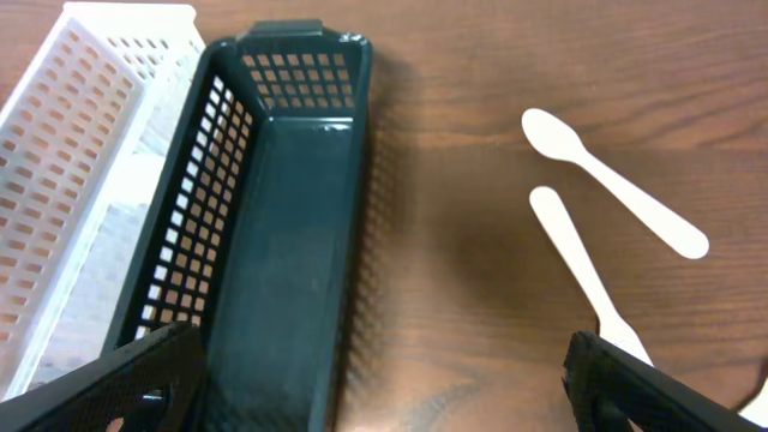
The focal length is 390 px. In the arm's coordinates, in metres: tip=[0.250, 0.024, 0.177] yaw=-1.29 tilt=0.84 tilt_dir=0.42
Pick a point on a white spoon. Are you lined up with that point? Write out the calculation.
White spoon: pixel (553, 138)
Where the gripper would land if lowered vertically: (421, 372)
Gap right in the picture: about 0.112 m
Gap up in the picture: about 0.176 m
Picture right, in the arm's axes = (cos(yaw), sin(yaw)) = (cos(-1.29), sin(-1.29)) = (0.277, -0.961)
Picture up, in the arm's axes = (-sin(yaw), cos(yaw)) = (0.961, 0.277)
Move = gap right * picture right + gap up * picture up = 0.112 * (0.277, -0.961) + 0.176 * (0.961, 0.277) = (0.200, -0.059) m
New position = tip + move = (0.250, 0.024) + (0.200, -0.059) = (0.450, -0.035) m
Length of the move = sqrt(0.200^2 + (-0.059)^2) = 0.209 m
Lined up (within 0.02 m)? 0.209 >= 0.02, so no
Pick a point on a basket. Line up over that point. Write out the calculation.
Basket: pixel (241, 265)
Where the gripper would land if lowered vertically: (421, 372)
Gap right in the picture: about -0.140 m
Gap up in the picture: about 0.077 m
Picture right, in the arm's axes = (cos(yaw), sin(yaw)) = (cos(-1.29), sin(-1.29)) = (0.277, -0.961)
Picture up, in the arm's axes = (-sin(yaw), cos(yaw)) = (0.961, 0.277)
Move = gap right * picture right + gap up * picture up = -0.140 * (0.277, -0.961) + 0.077 * (0.961, 0.277) = (0.035, 0.156) m
New position = tip + move = (0.250, 0.024) + (0.035, 0.156) = (0.285, 0.180) m
Length of the move = sqrt(0.035^2 + 0.156^2) = 0.160 m
Lined up before moving (within 0.02 m)? 0.160 >= 0.02, so no
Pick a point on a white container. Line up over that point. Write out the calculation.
White container: pixel (97, 97)
Where the gripper would land if lowered vertically: (421, 372)
Gap right in the picture: about -0.283 m
Gap up in the picture: about 0.225 m
Picture right, in the arm's axes = (cos(yaw), sin(yaw)) = (cos(-1.29), sin(-1.29)) = (0.277, -0.961)
Picture up, in the arm's axes = (-sin(yaw), cos(yaw)) = (0.961, 0.277)
Move = gap right * picture right + gap up * picture up = -0.283 * (0.277, -0.961) + 0.225 * (0.961, 0.277) = (0.138, 0.334) m
New position = tip + move = (0.250, 0.024) + (0.138, 0.334) = (0.388, 0.358) m
Length of the move = sqrt(0.138^2 + 0.334^2) = 0.361 m
Lined up before moving (within 0.02 m)? 0.361 >= 0.02, so no
